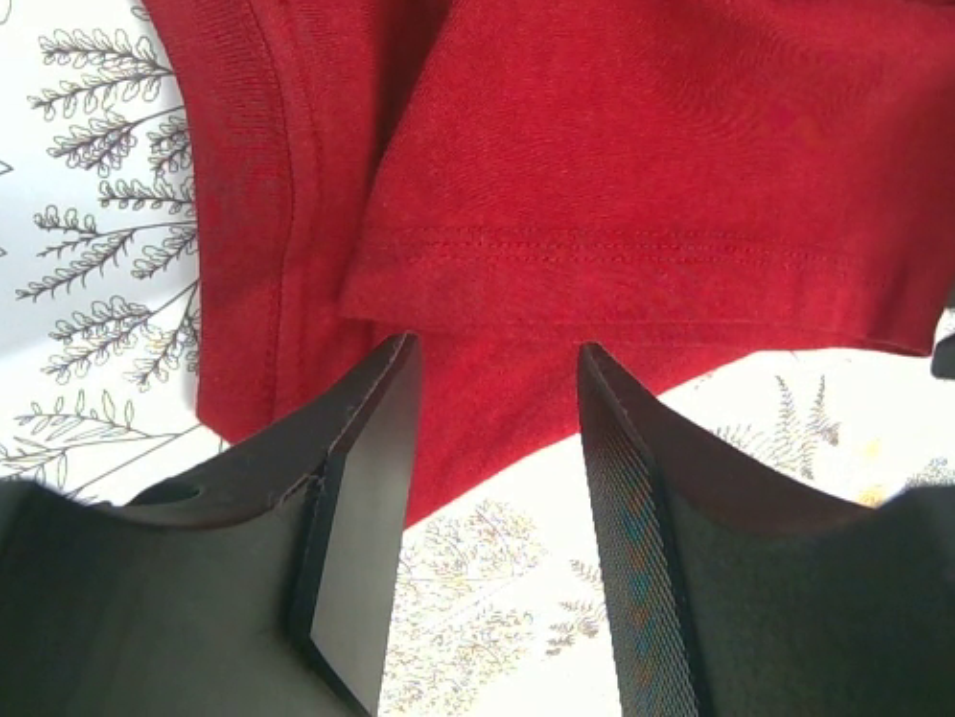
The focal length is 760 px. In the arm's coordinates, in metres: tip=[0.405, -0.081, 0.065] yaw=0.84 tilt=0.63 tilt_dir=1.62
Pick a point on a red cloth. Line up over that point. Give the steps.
Red cloth: pixel (674, 79)
Spot straight below the gripper: (430, 288)
Offset right in the picture: about 0.065 m
Offset up in the picture: about 0.042 m
Picture right, in the arm's axes = (cos(yaw), sin(yaw)) = (cos(0.84), sin(0.84)) = (0.667, 0.745)
Picture up, in the arm's axes = (-sin(yaw), cos(yaw)) = (-0.745, 0.667)
Move = offset right * picture right + offset up * picture up = 0.065 * (0.667, 0.745) + 0.042 * (-0.745, 0.667) = (0.012, 0.076) m
Target = tip + move = (0.405, -0.081) + (0.012, 0.076) = (0.417, -0.005) m
Distance to move = sqrt(0.012^2 + 0.076^2) = 0.077 m
Lined up already (within 0.02 m)? 0.077 >= 0.02, so no
